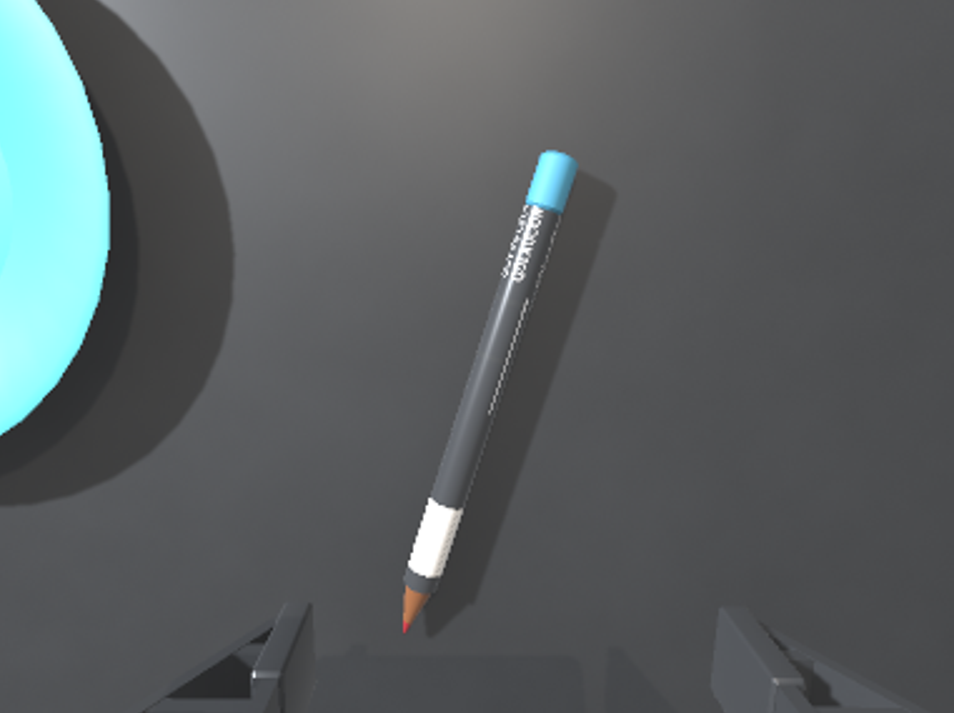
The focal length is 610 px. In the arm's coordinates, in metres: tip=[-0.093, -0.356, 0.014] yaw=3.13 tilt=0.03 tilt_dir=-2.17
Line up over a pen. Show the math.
Pen: at (489, 376)
Going straight down, the gripper lands at: (483, 476)
Offset right in the image ≈ 0.001 m
Offset up in the image ≈ 0.034 m
Image right, in the arm's axes = (cos(yaw), sin(yaw)) = (cos(3.13), sin(3.13)) = (-1.000, 0.012)
Image up, in the arm's axes = (-sin(yaw), cos(yaw)) = (-0.012, -1.000)
Move = offset right × image right + offset up × image up = 0.001 × (-1.000, 0.012) + 0.034 × (-0.012, -1.000) = (-0.001, -0.034) m
New position = tip + move = (-0.093, -0.356) + (-0.001, -0.034) = (-0.094, -0.390) m
Length of the move = √((-0.001)² + (-0.034)²) = 0.034 m
Lined up already (within 0.02 m)? 0.034 ≥ 0.02, so no
